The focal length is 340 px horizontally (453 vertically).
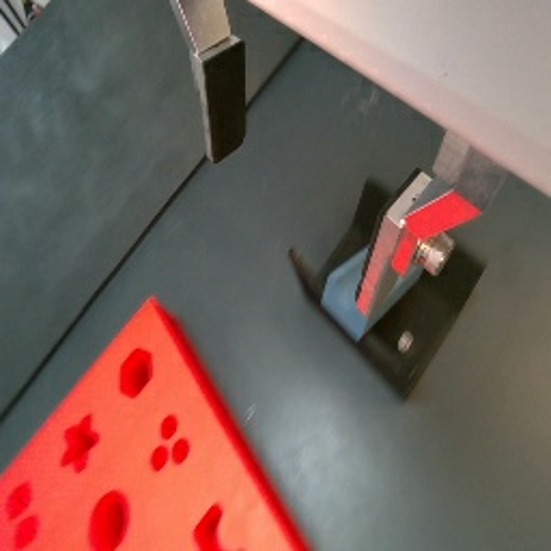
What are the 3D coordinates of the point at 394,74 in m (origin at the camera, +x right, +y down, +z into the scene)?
(0.027, -0.033, 0.071)

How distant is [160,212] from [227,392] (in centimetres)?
20.8

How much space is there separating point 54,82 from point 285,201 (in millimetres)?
285

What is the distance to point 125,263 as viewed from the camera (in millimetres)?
437

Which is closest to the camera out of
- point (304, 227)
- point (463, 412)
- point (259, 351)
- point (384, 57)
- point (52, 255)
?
point (384, 57)

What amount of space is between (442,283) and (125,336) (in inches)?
11.95

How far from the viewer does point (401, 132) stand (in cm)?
38.0

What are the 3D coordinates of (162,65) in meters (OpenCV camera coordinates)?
(-0.133, -0.198, 0.416)

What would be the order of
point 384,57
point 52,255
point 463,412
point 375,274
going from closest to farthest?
point 384,57 → point 375,274 → point 463,412 → point 52,255

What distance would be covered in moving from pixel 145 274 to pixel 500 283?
38.3cm

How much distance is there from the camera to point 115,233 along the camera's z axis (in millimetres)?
425

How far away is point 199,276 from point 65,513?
21.1cm

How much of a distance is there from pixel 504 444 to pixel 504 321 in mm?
77

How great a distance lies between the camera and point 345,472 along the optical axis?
288mm

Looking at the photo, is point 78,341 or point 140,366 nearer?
point 140,366

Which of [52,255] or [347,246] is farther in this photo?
[52,255]

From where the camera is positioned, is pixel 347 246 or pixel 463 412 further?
pixel 347 246

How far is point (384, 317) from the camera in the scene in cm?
31.3

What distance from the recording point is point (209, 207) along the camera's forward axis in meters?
0.426

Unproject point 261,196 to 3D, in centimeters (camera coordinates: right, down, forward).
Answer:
(-0.9, -7.3, 40.7)

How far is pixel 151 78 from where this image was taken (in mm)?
414

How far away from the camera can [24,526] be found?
0.307m

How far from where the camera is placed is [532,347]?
27.6 cm
